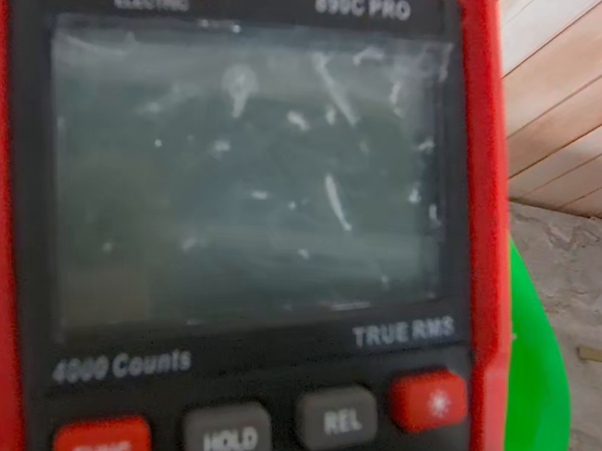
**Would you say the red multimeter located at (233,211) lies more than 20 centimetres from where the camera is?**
Nope

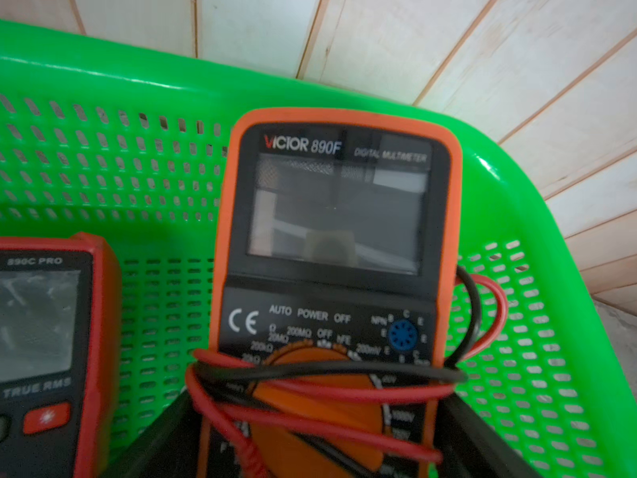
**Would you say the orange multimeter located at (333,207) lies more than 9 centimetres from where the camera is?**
Nope

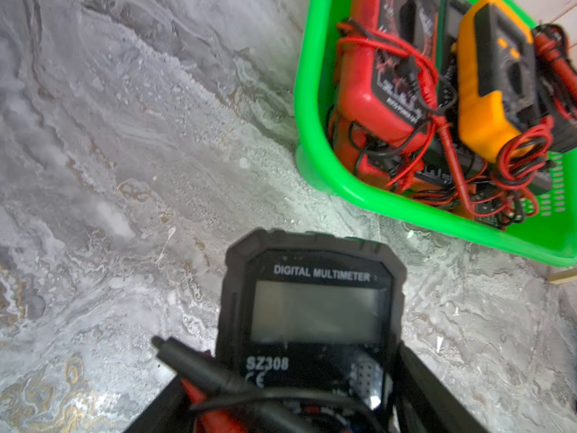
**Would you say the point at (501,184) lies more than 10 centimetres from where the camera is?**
Yep

